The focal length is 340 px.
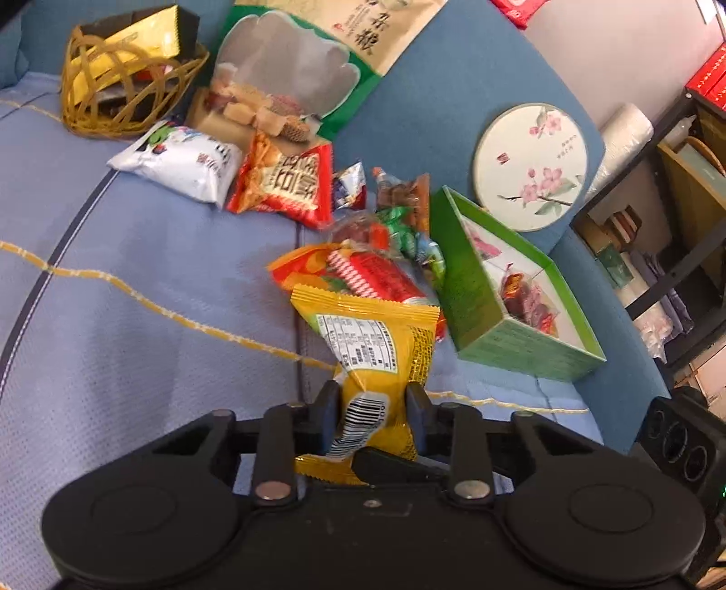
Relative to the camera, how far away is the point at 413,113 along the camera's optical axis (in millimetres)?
344

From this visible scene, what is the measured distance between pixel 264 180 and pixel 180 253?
94 millimetres

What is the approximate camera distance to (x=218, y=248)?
0.202 m

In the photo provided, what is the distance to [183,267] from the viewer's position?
174mm

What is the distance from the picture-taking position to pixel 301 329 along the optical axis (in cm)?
20.8

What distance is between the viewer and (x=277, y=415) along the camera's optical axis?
0.093 m

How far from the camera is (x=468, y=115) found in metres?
0.361

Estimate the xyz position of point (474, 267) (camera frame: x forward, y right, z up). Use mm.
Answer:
(310, 96, 41)

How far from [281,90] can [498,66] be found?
0.951 feet

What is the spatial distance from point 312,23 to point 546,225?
0.437m

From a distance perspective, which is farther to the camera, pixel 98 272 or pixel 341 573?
pixel 98 272

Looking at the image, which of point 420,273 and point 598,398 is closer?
point 420,273

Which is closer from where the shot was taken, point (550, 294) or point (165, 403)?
point (165, 403)

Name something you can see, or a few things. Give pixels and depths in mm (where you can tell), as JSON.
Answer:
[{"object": "green box", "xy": [481, 291], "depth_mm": 296}, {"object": "yellow snack packet", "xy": [377, 345], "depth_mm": 140}, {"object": "tall beige-green bag", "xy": [291, 82], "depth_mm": 238}, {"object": "wicker basket", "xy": [114, 105]}]

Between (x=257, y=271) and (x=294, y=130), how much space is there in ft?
0.485

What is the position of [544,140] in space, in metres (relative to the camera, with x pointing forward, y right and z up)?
(0.380, 0.237, 0.236)

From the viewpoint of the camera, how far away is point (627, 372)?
387 mm

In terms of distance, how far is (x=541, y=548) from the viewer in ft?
0.133
